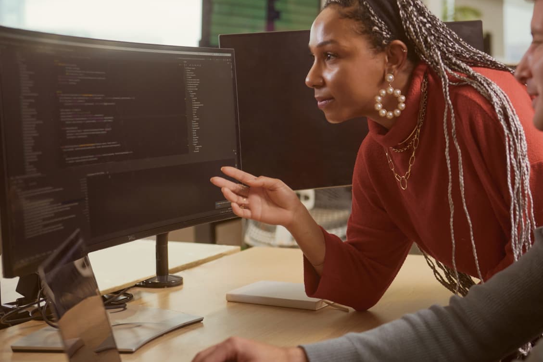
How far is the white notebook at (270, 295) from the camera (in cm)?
127.4
